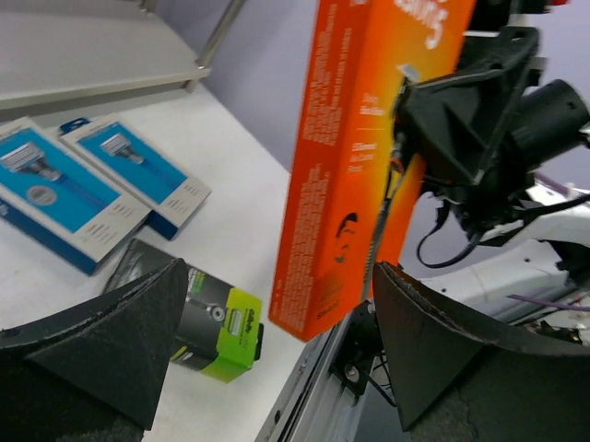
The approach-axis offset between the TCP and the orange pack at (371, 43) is 0.05 m.
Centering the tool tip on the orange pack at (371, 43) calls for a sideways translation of 0.03 m to the right.
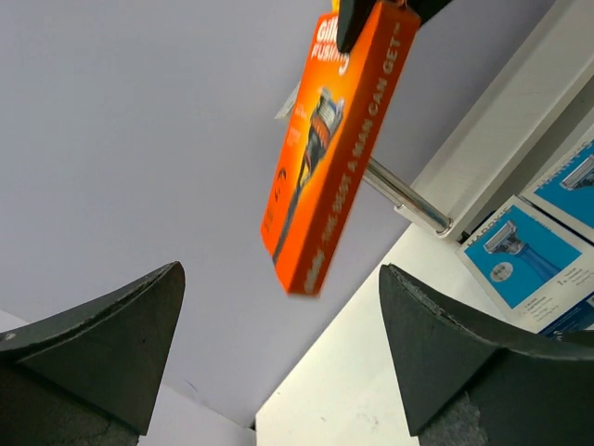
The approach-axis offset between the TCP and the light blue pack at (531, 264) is 0.15 m.
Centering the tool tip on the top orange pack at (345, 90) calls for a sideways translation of 0.03 m to the right.
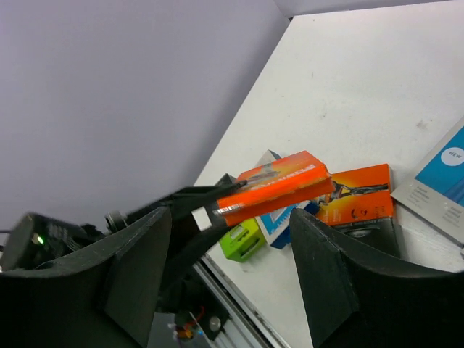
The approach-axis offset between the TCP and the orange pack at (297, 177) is 0.07 m.
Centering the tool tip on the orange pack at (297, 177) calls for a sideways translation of 0.06 m to the right.
